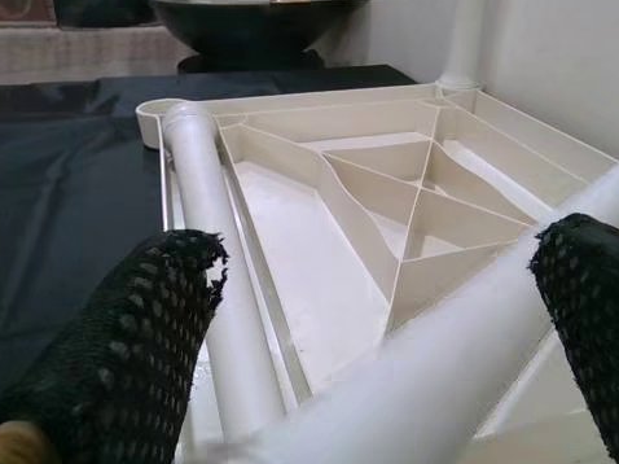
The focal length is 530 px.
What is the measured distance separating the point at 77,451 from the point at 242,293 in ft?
0.611

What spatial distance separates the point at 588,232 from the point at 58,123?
60.4cm

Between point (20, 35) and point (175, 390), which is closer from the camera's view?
point (175, 390)

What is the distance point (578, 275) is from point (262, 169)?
363mm

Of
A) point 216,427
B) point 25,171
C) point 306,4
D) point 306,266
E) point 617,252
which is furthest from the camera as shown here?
point 306,4

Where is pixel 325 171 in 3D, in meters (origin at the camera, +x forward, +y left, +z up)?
(0.397, -0.012, 0.046)

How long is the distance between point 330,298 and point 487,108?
13.75 inches

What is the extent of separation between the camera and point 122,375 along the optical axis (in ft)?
0.214

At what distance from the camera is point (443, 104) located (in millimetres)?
555

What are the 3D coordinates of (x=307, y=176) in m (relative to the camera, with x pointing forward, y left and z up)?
(0.413, 0.002, 0.044)

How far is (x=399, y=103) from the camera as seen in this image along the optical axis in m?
0.536

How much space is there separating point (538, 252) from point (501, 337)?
66 millimetres

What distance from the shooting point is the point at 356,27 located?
36.48 inches

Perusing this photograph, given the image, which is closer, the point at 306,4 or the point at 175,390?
the point at 175,390

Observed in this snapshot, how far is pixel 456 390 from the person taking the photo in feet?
0.467

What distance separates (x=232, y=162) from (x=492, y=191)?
205mm

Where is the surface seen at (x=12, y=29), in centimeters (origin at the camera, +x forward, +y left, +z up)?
(109.6, 61.3, 41.9)

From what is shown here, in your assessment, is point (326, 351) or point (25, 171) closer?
point (326, 351)

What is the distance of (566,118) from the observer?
486 mm

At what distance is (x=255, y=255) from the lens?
314mm

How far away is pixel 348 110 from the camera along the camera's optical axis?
521mm

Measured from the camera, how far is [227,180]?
0.413 m

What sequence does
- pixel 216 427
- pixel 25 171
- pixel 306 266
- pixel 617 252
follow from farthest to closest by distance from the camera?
pixel 25 171 → pixel 306 266 → pixel 216 427 → pixel 617 252
